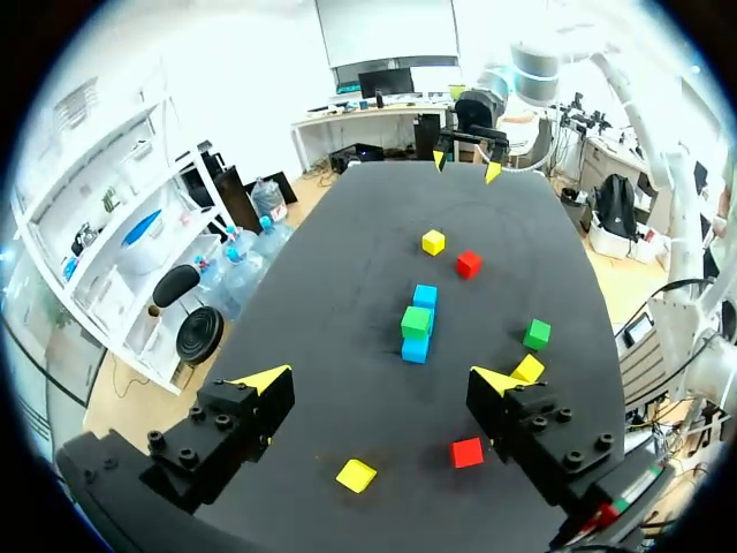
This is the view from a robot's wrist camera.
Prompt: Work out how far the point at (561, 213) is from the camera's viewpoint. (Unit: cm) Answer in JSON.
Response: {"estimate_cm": 48.3}

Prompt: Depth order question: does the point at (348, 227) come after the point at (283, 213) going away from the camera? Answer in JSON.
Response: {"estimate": false}

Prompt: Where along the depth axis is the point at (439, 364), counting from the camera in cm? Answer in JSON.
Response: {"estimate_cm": 30.5}

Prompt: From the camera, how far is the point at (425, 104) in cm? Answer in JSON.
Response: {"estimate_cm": 198.8}

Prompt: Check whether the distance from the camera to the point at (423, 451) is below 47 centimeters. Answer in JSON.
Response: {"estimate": true}

